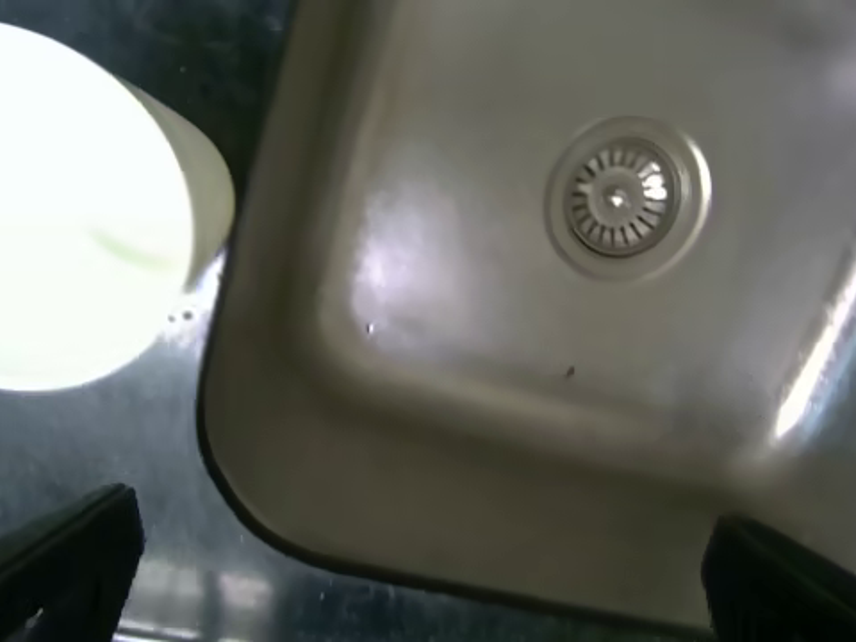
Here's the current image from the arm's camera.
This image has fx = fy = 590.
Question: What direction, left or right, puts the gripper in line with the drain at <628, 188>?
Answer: Right

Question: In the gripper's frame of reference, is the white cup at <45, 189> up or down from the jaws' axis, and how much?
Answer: Up: 42 mm

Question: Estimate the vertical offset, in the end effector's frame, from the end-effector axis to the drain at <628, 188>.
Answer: Down: 35 mm

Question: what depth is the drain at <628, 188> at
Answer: About 410 mm

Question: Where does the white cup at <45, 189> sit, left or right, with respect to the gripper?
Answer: Left

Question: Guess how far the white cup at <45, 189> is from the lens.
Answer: About 121 mm

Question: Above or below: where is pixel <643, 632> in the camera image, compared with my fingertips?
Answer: Below

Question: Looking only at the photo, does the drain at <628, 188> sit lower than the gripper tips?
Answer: No

